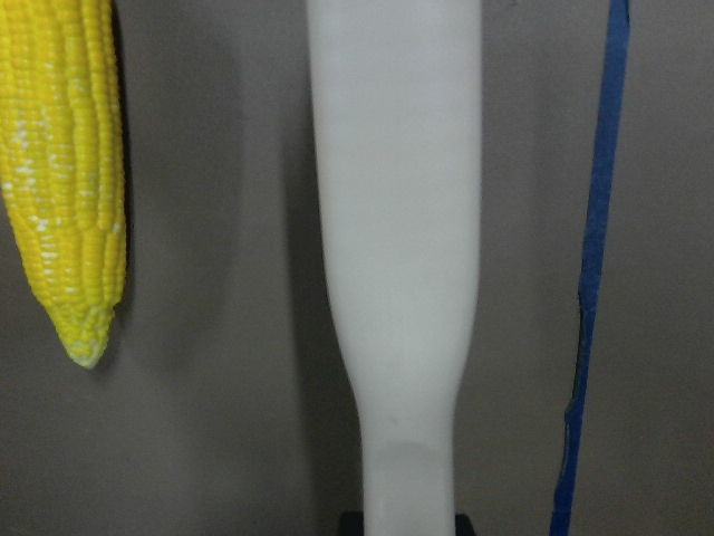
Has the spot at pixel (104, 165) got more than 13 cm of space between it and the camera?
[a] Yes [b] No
a
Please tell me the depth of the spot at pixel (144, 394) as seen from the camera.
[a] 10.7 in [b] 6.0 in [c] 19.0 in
a
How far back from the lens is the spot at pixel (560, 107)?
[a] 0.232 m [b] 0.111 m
a
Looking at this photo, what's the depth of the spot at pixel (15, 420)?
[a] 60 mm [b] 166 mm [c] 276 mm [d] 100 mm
c
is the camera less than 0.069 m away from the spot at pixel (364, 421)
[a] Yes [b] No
b
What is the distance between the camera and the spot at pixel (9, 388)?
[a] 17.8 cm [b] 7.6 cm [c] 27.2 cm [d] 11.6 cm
c
